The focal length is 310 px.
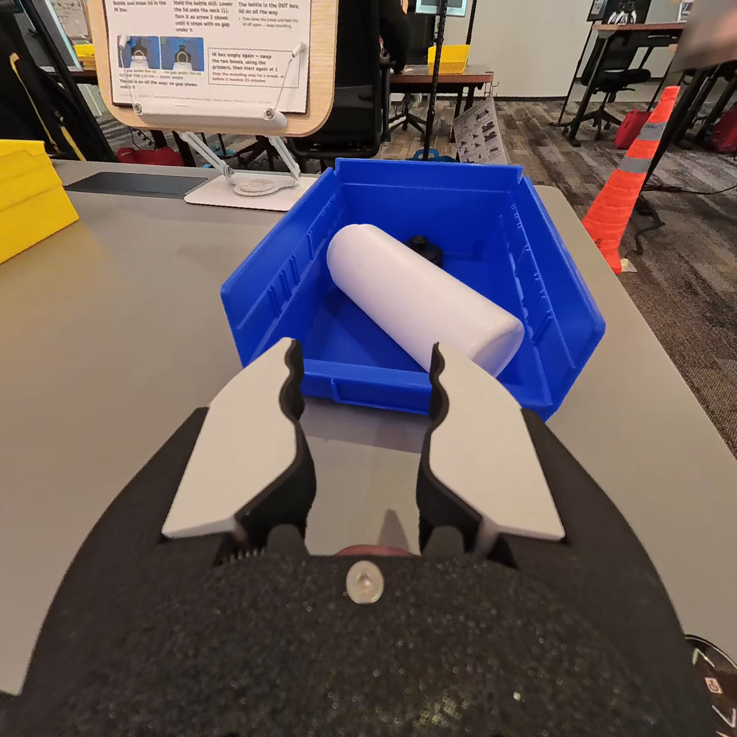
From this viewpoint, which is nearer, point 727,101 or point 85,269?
point 85,269

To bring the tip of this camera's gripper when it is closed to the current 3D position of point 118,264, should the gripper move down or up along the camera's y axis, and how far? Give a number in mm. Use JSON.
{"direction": "up", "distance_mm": 125}

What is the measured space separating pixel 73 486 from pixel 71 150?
156.4 centimetres

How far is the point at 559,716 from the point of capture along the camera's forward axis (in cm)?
3.8

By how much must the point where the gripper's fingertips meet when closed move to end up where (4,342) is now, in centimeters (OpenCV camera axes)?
(-35.8, -1.5, 16.1)

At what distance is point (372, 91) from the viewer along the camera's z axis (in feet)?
4.82

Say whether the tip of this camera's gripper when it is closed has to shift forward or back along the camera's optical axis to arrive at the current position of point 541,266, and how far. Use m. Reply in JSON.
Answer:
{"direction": "forward", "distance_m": 0.092}

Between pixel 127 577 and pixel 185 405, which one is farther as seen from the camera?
pixel 185 405

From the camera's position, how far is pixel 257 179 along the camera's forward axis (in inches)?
23.62

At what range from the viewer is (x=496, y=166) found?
34.2cm

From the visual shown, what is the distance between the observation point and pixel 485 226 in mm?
383

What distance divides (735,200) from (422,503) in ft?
11.83

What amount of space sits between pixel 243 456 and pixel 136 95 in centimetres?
61.2

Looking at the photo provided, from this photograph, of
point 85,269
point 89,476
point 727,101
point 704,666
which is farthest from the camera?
point 727,101

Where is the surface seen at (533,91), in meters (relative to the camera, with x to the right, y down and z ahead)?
(2.624, -4.404, 4.910)

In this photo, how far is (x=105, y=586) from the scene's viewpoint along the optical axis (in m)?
0.05

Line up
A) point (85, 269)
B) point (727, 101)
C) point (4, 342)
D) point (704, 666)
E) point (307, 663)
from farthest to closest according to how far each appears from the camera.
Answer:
point (727, 101) → point (85, 269) → point (4, 342) → point (704, 666) → point (307, 663)

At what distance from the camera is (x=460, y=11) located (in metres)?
1.32

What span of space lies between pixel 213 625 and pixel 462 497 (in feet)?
0.16

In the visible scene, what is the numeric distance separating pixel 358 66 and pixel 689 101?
1997mm

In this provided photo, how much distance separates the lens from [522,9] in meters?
4.32

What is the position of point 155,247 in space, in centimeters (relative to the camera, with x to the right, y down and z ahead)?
(-30.2, -17.2, 43.8)

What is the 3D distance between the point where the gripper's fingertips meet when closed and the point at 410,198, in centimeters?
31.2

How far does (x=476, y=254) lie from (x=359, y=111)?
160.1 centimetres

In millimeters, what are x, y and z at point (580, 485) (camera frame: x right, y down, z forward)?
(47, 26, 69)

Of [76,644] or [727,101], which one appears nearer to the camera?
[76,644]

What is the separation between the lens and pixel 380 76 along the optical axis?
152.7 cm
